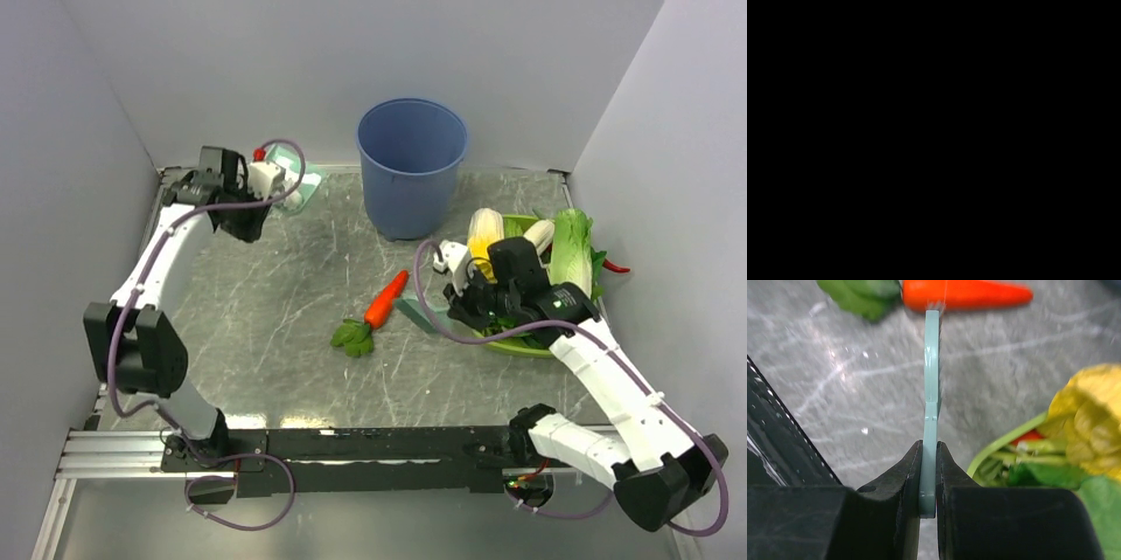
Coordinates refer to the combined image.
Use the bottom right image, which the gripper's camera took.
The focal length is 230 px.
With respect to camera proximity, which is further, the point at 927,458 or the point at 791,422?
the point at 791,422

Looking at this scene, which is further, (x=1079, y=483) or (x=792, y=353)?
(x=792, y=353)

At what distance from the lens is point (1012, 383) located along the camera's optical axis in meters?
0.332

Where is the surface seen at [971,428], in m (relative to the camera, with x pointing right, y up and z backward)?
(0.048, -0.014, -0.336)

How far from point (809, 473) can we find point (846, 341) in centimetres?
19.4

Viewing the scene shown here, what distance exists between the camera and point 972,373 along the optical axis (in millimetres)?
327

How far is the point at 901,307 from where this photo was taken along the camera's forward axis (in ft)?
1.024

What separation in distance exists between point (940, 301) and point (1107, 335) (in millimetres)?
250

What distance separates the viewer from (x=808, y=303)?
30.5 cm

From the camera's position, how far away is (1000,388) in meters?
0.332

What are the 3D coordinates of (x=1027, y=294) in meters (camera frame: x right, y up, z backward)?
(0.118, 0.166, -0.304)

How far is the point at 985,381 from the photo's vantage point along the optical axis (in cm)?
33.0

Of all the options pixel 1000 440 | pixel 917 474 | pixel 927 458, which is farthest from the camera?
pixel 1000 440

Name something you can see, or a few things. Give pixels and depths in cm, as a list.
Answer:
- brush handle (931, 414): 14.0 cm

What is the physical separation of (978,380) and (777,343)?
28.0 cm

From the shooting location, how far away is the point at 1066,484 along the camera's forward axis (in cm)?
19.2

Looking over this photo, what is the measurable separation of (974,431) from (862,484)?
0.598ft

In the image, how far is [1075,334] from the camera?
0.330 metres
